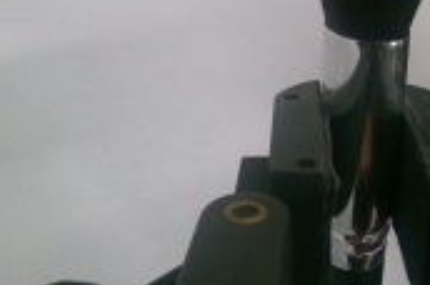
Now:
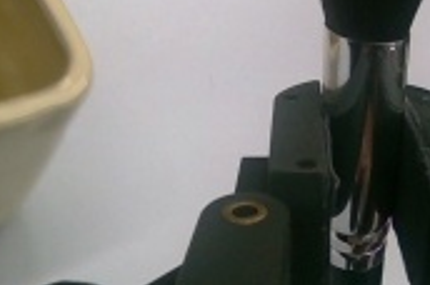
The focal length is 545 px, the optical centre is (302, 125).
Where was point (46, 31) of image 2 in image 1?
out of view
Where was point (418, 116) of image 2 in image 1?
on the gripper
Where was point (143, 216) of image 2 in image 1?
out of view
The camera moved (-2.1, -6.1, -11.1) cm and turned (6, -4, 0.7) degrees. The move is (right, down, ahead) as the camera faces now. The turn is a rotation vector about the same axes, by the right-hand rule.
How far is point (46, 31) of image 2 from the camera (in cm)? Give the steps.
In image 1: out of view, so can't triangulate
Estimated depth ≈ 17.1 cm
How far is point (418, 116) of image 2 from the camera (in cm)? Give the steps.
In image 1: it moves with the camera, so can't triangulate
Estimated depth ≈ 9.4 cm
